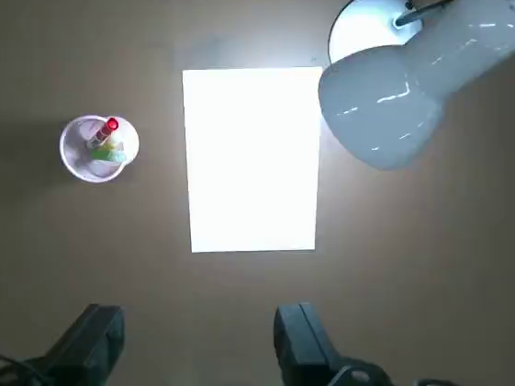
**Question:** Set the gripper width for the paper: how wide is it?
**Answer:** 21.3 cm or so.

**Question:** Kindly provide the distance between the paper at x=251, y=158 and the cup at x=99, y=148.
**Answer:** Roughly 23.4 cm in a straight line.

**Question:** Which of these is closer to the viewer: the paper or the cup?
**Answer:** I'd say the cup.

